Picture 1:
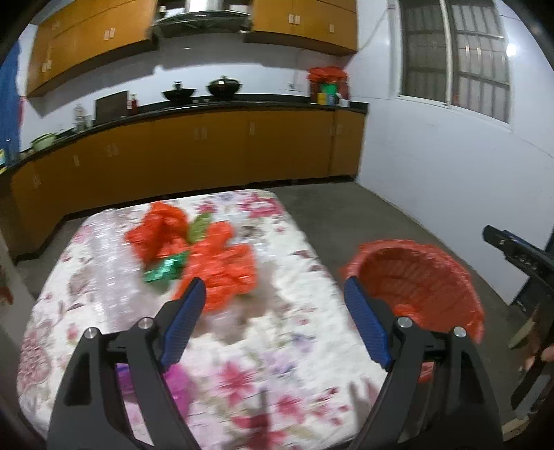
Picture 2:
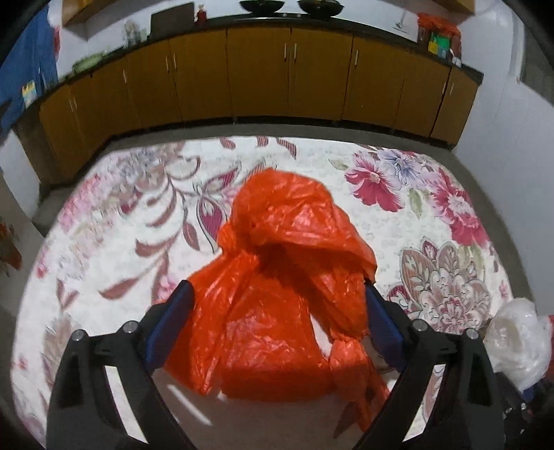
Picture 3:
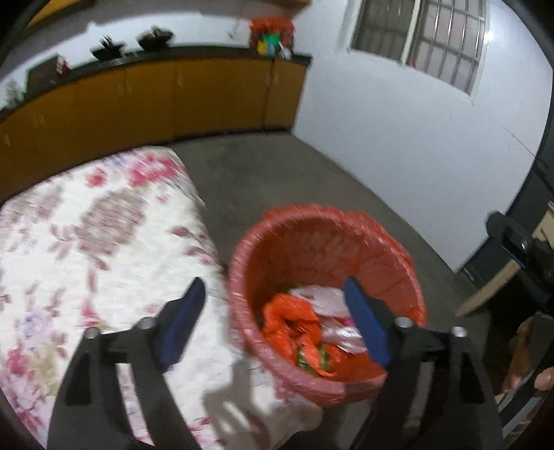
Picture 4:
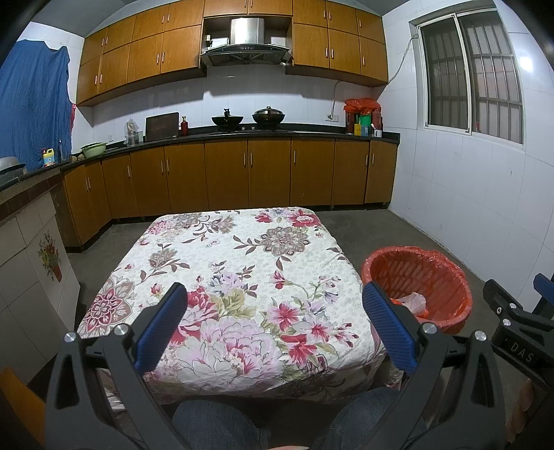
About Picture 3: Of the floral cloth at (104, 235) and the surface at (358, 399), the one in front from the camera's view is the surface at (358, 399).
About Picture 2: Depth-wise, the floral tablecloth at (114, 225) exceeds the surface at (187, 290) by 0.06 m.
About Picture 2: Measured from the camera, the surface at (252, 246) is 0.11 m away.
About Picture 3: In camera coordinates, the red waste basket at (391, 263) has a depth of 0.31 m.
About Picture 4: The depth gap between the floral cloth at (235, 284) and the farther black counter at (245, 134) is 1.29 m.
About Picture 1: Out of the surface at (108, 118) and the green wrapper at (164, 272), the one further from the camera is the surface at (108, 118).
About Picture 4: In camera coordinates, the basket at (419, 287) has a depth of 0.48 m.
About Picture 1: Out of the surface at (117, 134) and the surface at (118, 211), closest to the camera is the surface at (118, 211).
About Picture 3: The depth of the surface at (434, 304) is 0.80 m.
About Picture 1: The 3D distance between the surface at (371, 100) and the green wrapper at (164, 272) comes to 2.17 m.
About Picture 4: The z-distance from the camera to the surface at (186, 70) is 1.51 m.
